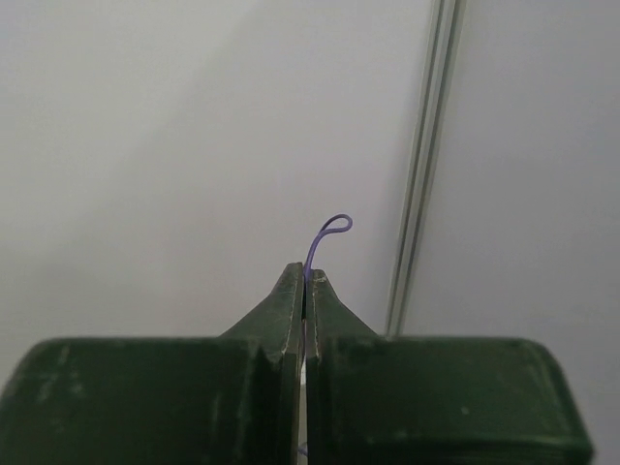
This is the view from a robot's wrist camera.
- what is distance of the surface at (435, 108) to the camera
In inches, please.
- About 23.0 inches.
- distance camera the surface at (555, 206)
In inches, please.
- Close to 17.4 inches.
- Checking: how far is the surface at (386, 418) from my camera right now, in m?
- The depth is 0.031 meters.
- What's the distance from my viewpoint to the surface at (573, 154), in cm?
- Its depth is about 41.0 centimeters.
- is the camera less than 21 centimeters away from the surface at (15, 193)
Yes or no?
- No.
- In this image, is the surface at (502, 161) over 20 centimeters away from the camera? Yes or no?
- Yes.
